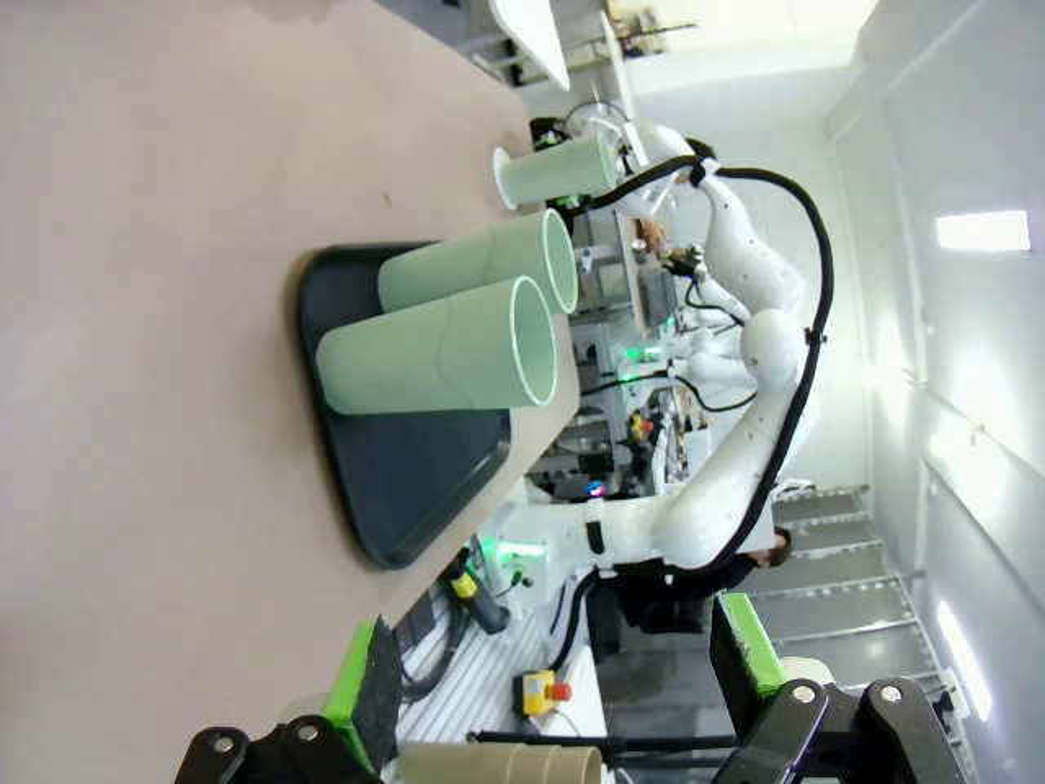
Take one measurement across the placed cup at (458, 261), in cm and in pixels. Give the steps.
Physical size: about 16.5 cm
Edge pixels: (386, 261), (573, 261)
Apparent size = 573 - 386 = 187 px
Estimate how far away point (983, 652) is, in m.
2.54
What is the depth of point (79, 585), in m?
0.22
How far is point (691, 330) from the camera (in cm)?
257.6
